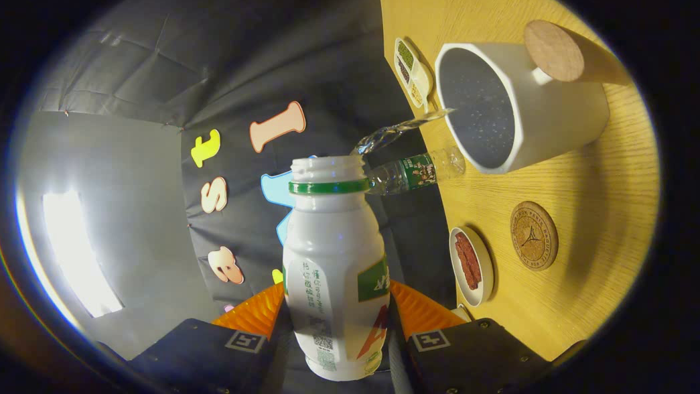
**depth of the spot at column 310, row 131
Roughly is fine.**
81 centimeters

**depth of the bottle near column 335, row 258
Roughly is fine.**
9 centimeters

**depth of the cup near column 514, row 104
Roughly is fine.**
5 centimeters

**depth of the creased black cloth wall near column 230, row 44
Roughly is fine.**
54 centimeters

**depth of the spot at column 258, row 41
Roughly is fine.**
58 centimeters

**depth of the spot at column 237, row 323
Roughly is fine.**
8 centimeters

**How far does the camera sit from the spot at column 264, row 105? Roughly is fine.**
85 centimeters

